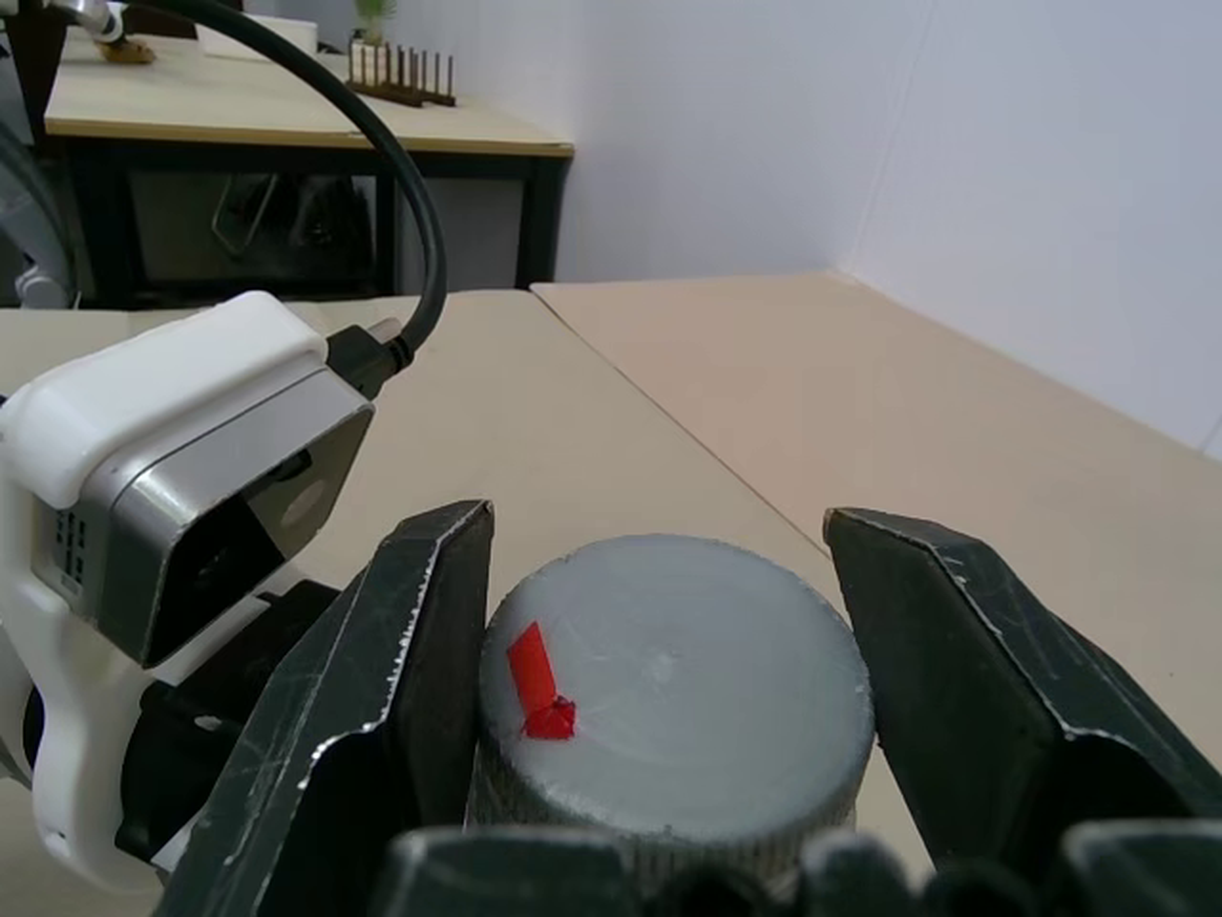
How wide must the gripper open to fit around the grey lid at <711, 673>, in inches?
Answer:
1.7 inches
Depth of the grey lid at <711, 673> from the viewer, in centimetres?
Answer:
8.2 centimetres
